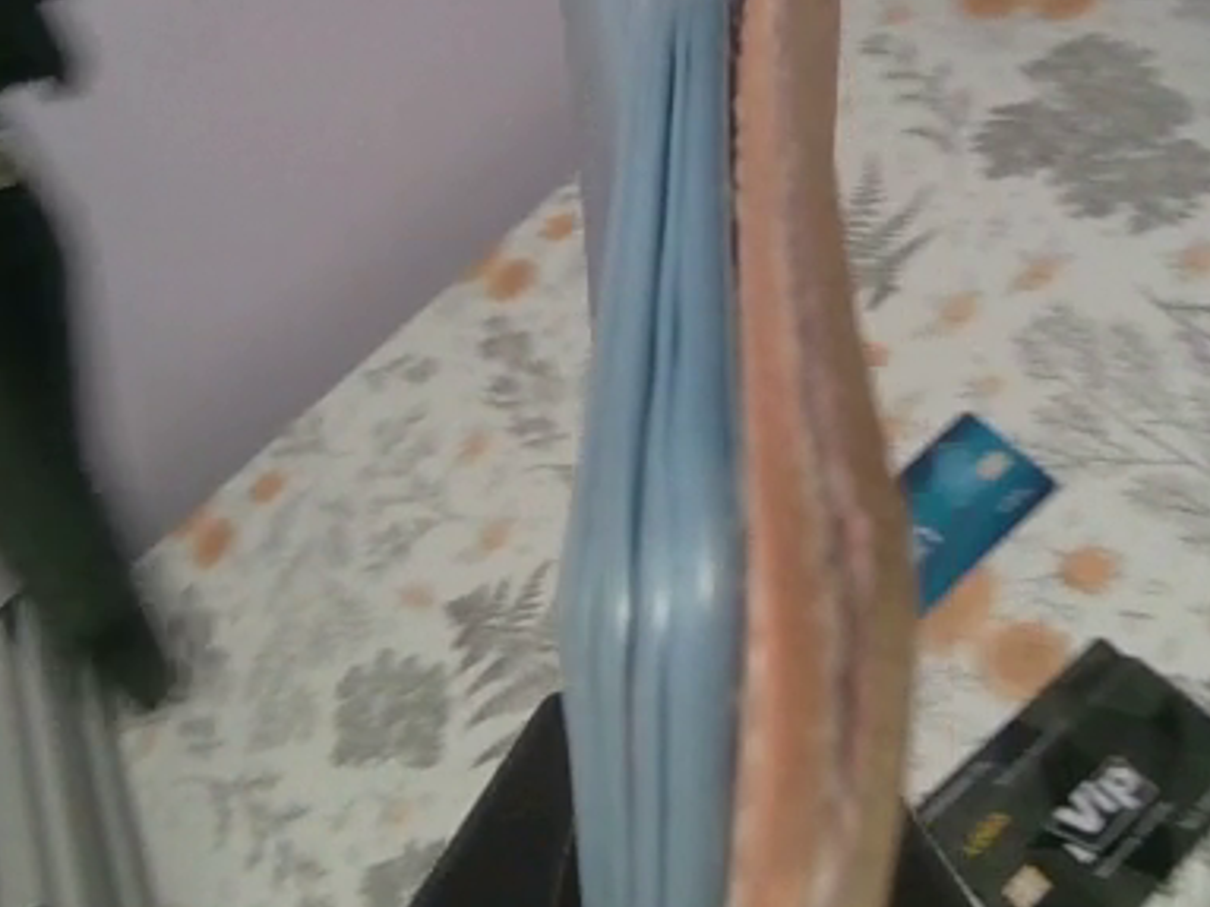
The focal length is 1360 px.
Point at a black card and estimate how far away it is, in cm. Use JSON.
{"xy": [1069, 816], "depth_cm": 40.7}
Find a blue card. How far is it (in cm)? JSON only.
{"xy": [974, 485], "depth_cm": 49.8}
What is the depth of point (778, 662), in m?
0.064
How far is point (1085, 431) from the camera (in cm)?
49.1
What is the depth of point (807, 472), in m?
0.067
